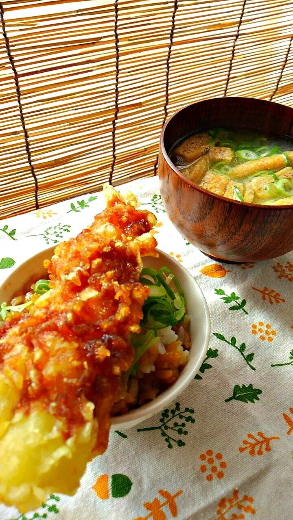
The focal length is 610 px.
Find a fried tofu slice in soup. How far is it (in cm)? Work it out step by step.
Position in the image: (193, 148)
Edge pixels: (175, 159), (209, 137)
Span in pixels = sqrt((209 - 175)**2 + (159 - 137)**2) = 40 px
Physical span ~ 3.0 cm
Depth = focal length * physical span / span in pixels = 610 * 3.0 / 40 = 45.8 cm
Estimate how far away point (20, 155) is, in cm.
51.5
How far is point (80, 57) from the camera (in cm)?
47.7
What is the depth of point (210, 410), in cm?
35.4
